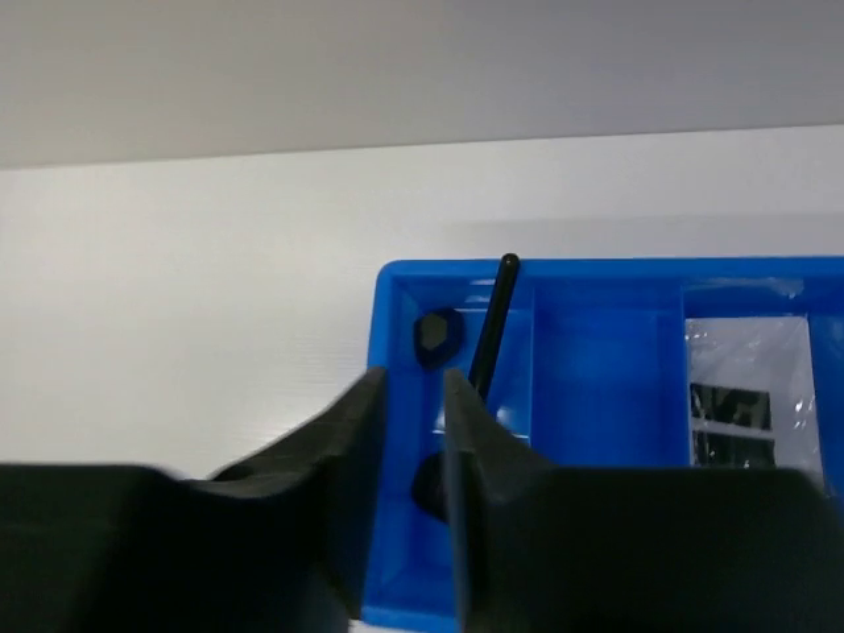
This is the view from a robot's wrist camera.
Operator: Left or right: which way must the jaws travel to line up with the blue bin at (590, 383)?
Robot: right
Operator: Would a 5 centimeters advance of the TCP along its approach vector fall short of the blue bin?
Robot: yes
